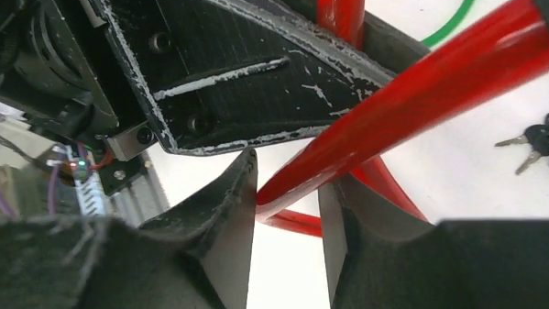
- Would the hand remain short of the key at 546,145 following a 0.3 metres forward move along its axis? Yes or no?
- No.
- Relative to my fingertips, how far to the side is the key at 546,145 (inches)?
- Right 10.2 inches.
